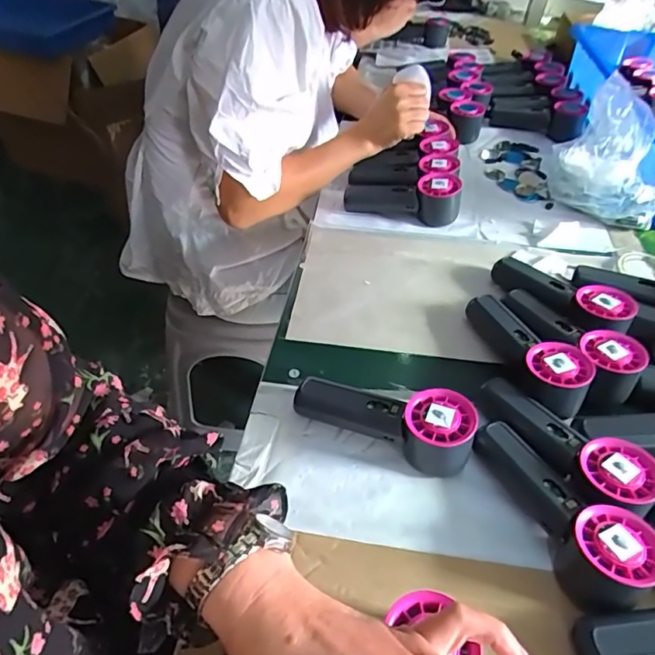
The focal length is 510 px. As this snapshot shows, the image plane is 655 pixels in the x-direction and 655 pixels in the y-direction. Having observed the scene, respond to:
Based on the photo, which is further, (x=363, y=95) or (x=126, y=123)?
(x=126, y=123)

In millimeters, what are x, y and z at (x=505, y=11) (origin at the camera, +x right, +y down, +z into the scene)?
(510, -905, 1462)

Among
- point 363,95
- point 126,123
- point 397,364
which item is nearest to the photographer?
point 397,364

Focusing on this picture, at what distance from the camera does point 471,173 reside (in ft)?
2.719

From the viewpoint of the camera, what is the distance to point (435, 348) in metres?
0.544

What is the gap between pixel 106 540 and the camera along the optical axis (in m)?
0.301

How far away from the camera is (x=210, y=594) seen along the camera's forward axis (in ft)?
0.866

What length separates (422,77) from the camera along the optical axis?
0.704m

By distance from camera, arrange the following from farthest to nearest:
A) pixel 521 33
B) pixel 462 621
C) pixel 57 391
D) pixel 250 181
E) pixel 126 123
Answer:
1. pixel 126 123
2. pixel 521 33
3. pixel 250 181
4. pixel 57 391
5. pixel 462 621

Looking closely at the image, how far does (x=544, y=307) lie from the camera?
0.546 meters

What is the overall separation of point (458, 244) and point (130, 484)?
0.517 m

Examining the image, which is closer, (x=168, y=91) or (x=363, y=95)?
(x=168, y=91)

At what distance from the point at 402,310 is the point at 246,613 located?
383mm

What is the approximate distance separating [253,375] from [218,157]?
0.626 metres

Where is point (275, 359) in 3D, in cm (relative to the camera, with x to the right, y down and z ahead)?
(-5.3, 3.3, 52.2)

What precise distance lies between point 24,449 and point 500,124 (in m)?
0.933

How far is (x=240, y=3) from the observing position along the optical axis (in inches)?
22.47

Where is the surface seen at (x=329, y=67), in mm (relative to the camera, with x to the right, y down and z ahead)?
(3, -432, 847)

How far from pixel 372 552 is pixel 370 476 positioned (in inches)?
2.53

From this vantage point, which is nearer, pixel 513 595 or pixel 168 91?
pixel 513 595

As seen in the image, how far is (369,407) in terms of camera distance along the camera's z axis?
444 mm

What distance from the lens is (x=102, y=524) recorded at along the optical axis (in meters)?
0.302

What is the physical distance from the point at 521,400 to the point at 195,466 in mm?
290
